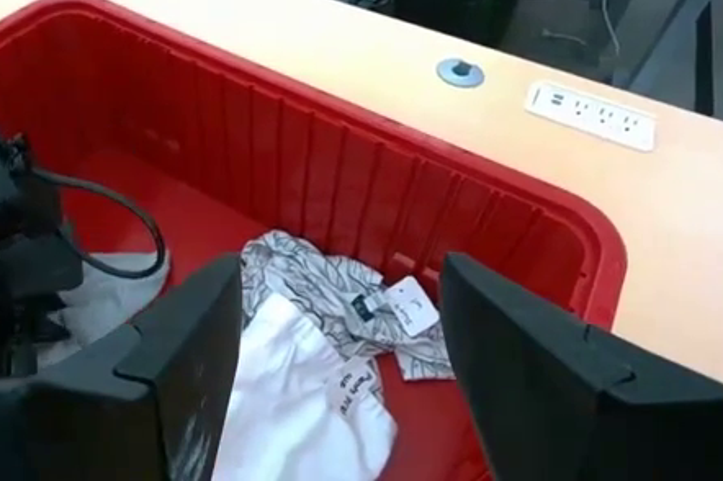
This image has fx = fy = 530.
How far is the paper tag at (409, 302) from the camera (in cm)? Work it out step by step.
Real span ≈ 4.9 cm
Opposite edges: (396, 283), (426, 328)
Span in the image = sqrt((426 - 396)^2 + (328 - 283)^2) = 54 px
Depth = focal length * real span / span in the image = 530 * 4.9 / 54 = 48.1 cm
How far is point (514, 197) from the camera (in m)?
0.409
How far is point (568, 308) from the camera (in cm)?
37.1
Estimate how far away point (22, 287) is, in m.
0.433
